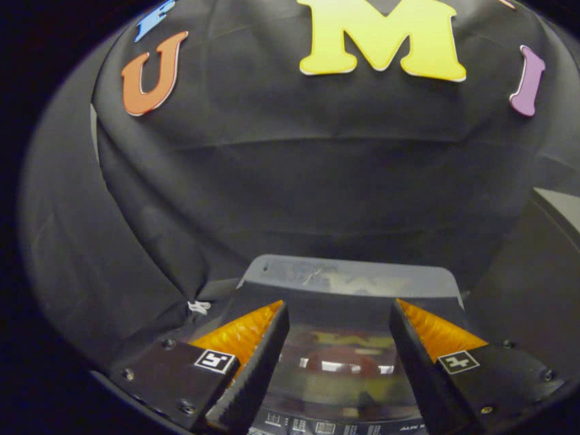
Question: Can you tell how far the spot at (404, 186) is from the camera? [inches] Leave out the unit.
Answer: 20.0

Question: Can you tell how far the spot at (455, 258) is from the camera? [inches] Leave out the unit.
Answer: 25.1

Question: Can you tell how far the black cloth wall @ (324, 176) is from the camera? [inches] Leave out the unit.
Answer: 21.3

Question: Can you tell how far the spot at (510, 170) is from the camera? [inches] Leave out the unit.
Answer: 14.8

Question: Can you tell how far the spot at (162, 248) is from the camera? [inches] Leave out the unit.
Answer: 32.9

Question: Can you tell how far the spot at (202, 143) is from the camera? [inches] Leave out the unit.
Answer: 21.2

